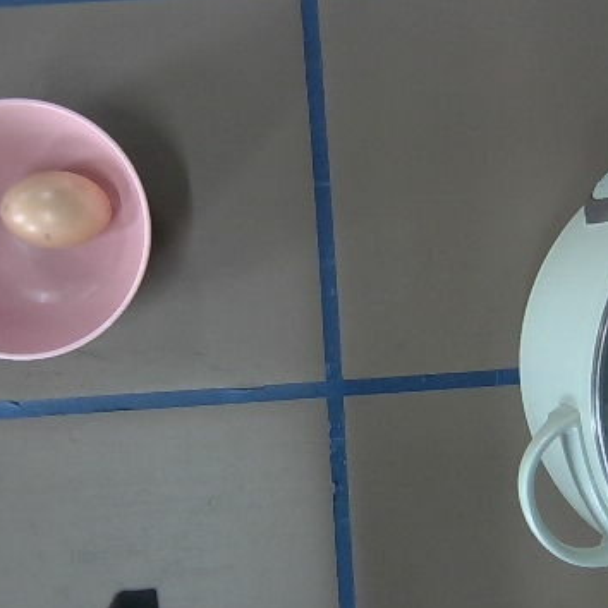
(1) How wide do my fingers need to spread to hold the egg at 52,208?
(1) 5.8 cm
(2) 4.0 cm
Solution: 1
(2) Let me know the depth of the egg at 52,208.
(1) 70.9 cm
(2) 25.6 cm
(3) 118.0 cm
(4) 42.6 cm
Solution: 4
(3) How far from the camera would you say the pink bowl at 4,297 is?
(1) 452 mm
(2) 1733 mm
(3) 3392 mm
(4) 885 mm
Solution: 1
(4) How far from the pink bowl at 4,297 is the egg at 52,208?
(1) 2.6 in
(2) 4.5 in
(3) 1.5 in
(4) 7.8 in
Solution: 1
